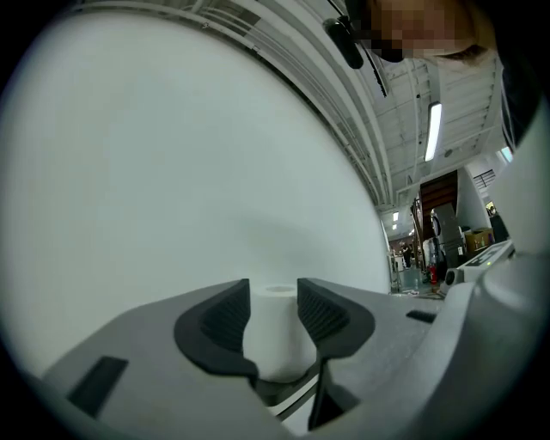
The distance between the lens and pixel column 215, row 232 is 16.7 centimeters.
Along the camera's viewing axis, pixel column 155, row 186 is 12.4 centimeters out.
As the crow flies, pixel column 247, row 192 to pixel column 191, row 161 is 10.6 centimeters.
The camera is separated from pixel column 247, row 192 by 22.5 centimeters.
